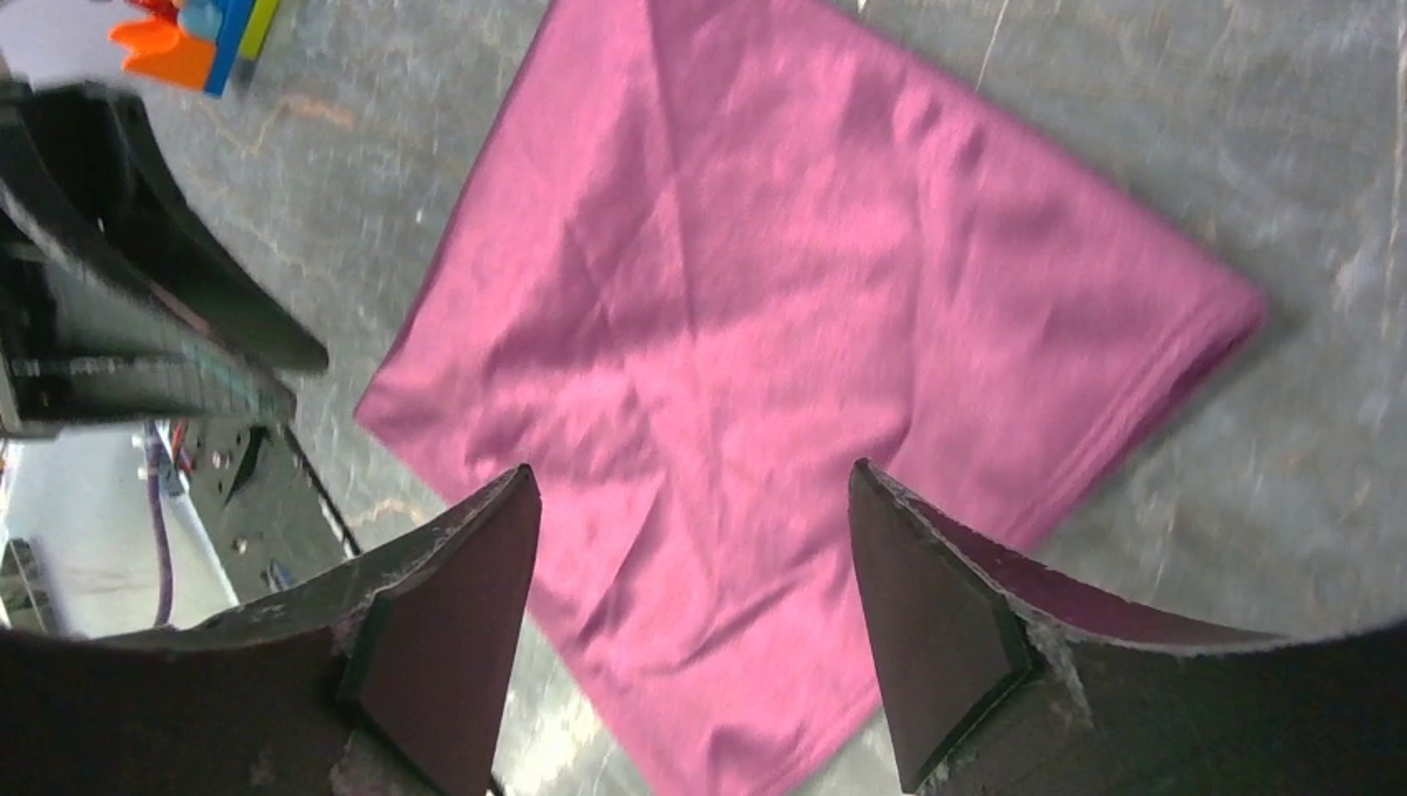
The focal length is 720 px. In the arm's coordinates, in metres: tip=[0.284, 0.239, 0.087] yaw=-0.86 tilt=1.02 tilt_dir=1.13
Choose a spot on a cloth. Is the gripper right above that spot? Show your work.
Cloth: pixel (783, 274)
Where the gripper would land: (843, 455)
Error right in the image ≈ -0.019 m
Error up in the image ≈ 0.056 m
Image right, in the arm's axes = (cos(yaw), sin(yaw)) = (cos(-0.86), sin(-0.86)) = (0.652, -0.758)
Image up, in the arm's axes = (-sin(yaw), cos(yaw)) = (0.758, 0.652)
Move = error right * image right + error up * image up = -0.019 * (0.652, -0.758) + 0.056 * (0.758, 0.652) = (0.030, 0.051) m
Goal = tip + move = (0.284, 0.239) + (0.030, 0.051) = (0.314, 0.290) m
Distance to move = sqrt(0.030^2 + 0.051^2) = 0.059 m
Lined up (within 0.02 m)? 0.059 >= 0.02, so no
